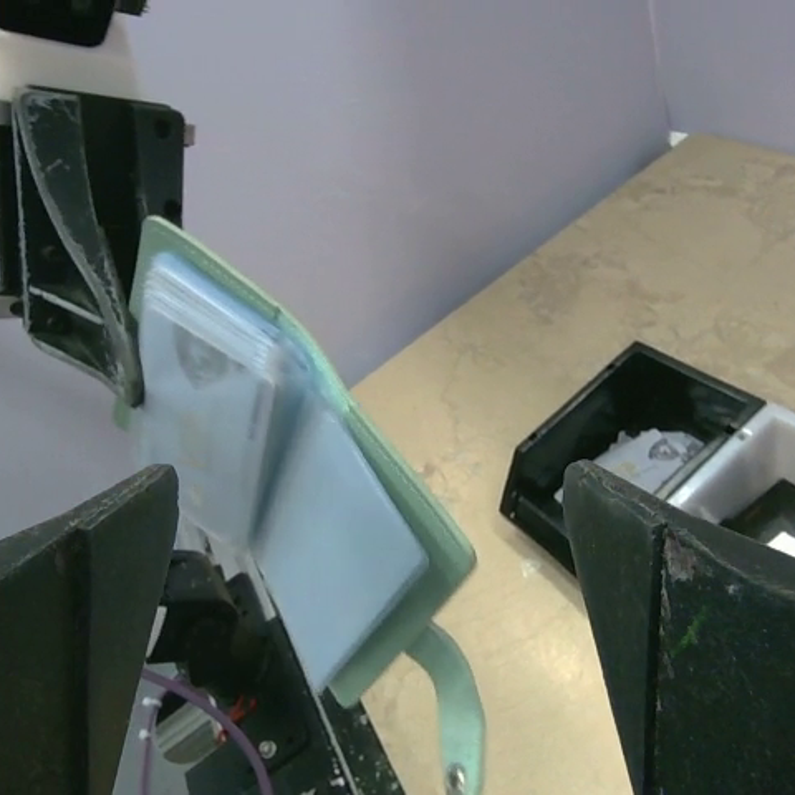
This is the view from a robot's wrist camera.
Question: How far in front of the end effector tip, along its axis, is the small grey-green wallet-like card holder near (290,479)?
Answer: About 1.4 in.

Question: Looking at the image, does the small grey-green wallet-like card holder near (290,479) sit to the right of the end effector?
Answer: No.

